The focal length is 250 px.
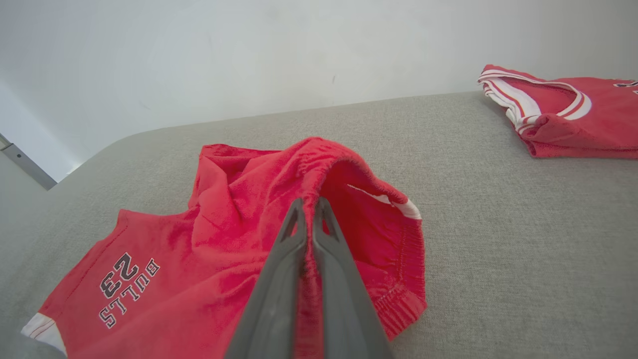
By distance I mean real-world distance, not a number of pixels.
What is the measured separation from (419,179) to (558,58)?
45.6 cm

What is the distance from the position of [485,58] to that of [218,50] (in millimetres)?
571

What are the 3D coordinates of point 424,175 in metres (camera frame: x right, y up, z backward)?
(0.104, 0.021, -0.240)

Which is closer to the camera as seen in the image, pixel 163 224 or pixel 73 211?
pixel 163 224

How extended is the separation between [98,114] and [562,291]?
3.762 ft

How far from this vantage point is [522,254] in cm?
16.8

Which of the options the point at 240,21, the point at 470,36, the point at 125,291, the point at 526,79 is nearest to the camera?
the point at 125,291

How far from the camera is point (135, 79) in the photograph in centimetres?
66.2

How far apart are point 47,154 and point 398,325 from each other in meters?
1.545

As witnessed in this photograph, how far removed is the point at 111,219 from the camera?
307mm

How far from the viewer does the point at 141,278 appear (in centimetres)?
22.2

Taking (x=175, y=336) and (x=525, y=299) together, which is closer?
(x=525, y=299)

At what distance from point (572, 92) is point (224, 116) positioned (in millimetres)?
697

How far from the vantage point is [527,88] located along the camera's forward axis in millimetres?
281

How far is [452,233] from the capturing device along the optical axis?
0.191 m

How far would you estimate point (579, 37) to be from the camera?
39.7 cm

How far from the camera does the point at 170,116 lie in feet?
2.363

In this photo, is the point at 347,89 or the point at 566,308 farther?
the point at 347,89

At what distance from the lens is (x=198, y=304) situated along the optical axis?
0.181 meters

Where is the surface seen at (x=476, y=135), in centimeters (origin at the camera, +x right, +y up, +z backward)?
(17.6, 6.8, -27.1)

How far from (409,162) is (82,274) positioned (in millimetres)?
364

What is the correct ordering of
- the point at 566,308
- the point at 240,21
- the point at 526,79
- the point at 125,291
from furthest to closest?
the point at 240,21 → the point at 526,79 → the point at 125,291 → the point at 566,308

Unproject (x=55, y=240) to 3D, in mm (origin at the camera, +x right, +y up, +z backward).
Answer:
(-358, -60, -313)
